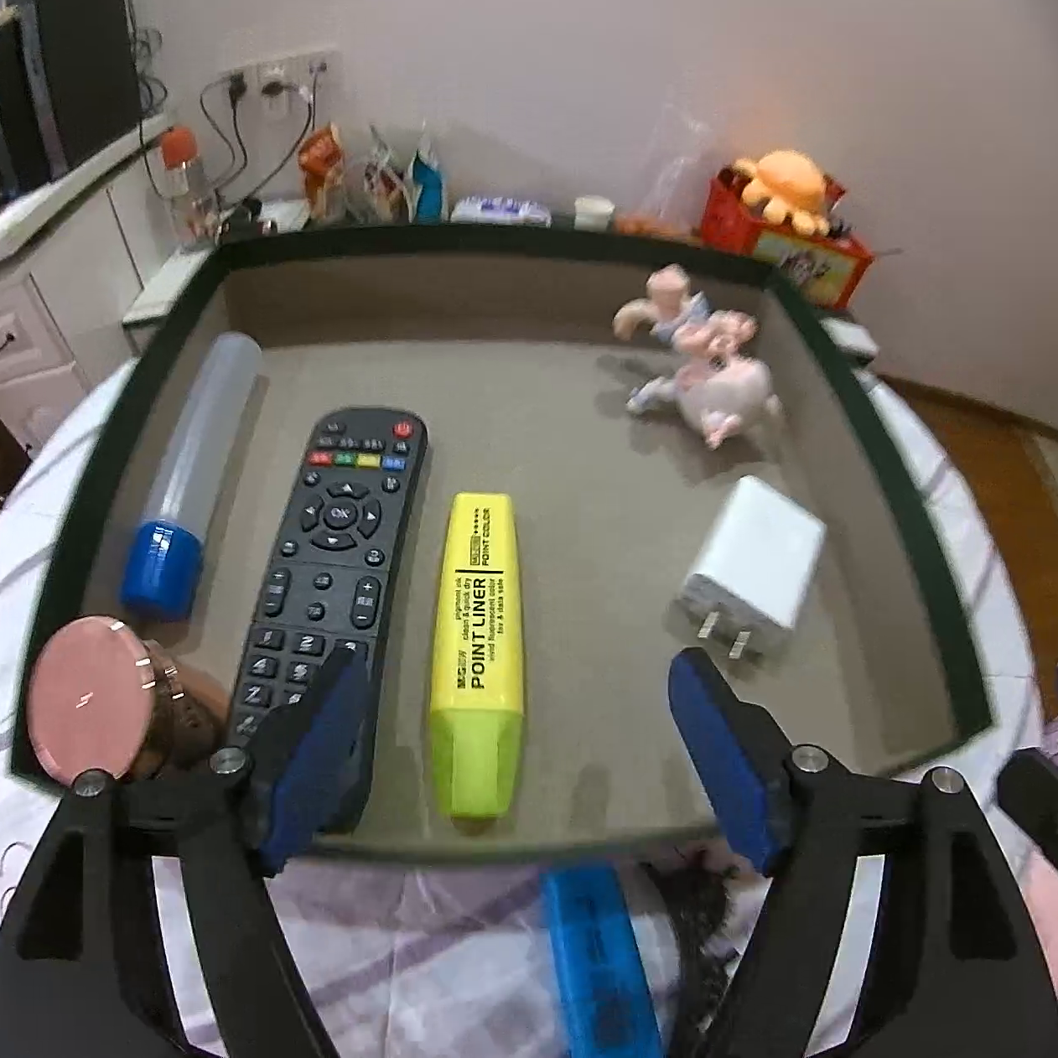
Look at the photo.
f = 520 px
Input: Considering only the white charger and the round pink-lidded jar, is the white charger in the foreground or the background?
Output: the background
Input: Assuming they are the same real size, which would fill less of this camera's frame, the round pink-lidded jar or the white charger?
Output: the white charger
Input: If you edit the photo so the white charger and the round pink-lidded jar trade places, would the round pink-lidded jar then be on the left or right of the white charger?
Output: right
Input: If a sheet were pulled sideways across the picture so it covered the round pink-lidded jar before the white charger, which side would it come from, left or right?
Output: left
